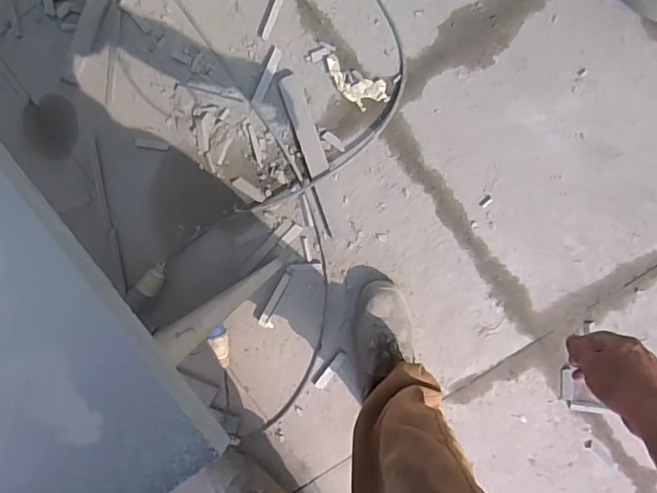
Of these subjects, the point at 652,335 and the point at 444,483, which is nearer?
the point at 444,483

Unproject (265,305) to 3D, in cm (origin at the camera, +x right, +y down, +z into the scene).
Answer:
(-13.8, 12.8, 107.7)

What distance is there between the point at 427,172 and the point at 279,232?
1.097ft

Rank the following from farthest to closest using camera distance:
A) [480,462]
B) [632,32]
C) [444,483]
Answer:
[480,462], [632,32], [444,483]

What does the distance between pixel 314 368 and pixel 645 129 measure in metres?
0.832

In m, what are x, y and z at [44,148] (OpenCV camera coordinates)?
(-0.608, -0.210, 1.056)

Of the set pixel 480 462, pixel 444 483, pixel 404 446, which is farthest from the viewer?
pixel 480 462

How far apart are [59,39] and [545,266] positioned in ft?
3.606

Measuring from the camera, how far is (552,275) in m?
1.022

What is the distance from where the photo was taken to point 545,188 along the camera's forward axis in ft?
3.287

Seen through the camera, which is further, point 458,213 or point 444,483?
point 458,213

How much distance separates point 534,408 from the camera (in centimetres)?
105.5

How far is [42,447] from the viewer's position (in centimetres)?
30.4

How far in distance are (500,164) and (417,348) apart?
1.370 feet

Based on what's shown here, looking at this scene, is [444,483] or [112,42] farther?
[112,42]

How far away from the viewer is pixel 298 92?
100.9cm

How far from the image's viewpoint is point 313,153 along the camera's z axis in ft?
3.336

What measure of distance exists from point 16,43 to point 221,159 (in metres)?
0.480

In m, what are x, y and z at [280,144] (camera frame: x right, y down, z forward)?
(-0.099, -0.212, 1.025)

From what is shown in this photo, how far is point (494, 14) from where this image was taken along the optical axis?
96.7 centimetres

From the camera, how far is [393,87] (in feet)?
3.266

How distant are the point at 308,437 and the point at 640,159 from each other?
90.8 centimetres

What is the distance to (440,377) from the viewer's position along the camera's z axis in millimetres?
1055
